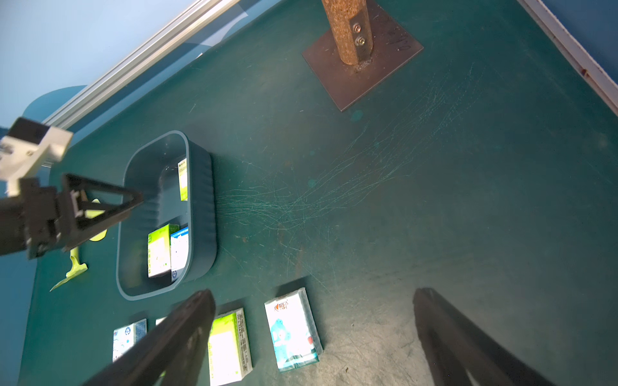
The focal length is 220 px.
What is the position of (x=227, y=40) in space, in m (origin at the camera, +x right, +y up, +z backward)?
(-0.186, 0.306, -0.496)

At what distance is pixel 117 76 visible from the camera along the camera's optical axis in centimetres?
51.4

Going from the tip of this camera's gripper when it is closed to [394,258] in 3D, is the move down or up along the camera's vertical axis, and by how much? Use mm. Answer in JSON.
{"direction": "down", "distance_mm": 36}

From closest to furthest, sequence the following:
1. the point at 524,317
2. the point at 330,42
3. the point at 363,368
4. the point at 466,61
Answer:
the point at 524,317, the point at 363,368, the point at 466,61, the point at 330,42

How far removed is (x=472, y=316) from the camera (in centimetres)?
23.0

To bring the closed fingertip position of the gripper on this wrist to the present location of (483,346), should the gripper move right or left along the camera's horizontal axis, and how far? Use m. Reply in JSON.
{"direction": "right", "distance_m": 0.050}

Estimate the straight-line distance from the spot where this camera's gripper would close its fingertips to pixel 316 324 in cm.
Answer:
22.7

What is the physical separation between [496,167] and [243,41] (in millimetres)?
506

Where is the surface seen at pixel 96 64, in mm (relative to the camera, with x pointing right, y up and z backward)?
(-496, 260, -504)

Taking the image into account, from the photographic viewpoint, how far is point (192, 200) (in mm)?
337

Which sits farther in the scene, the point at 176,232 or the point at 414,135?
the point at 176,232

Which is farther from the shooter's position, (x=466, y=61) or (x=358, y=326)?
(x=466, y=61)

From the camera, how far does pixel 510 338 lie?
216 mm

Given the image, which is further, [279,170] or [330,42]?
[330,42]

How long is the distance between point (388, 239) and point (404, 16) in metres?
0.33

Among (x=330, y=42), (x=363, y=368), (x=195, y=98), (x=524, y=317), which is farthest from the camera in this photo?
(x=195, y=98)

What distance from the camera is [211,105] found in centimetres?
46.3

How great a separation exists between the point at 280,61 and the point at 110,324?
1.902ft

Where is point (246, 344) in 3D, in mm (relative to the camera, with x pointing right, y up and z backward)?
(-89, -216, -311)

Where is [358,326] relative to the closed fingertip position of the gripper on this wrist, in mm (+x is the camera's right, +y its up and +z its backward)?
(62, -113, -172)

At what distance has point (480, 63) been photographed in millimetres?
287

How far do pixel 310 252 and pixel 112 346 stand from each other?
1.398 ft

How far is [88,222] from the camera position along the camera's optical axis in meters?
0.25

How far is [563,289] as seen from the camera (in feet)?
0.69

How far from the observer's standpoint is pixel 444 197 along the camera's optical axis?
0.873 feet

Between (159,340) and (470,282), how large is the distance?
0.944ft

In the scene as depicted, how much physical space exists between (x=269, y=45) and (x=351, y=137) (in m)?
0.27
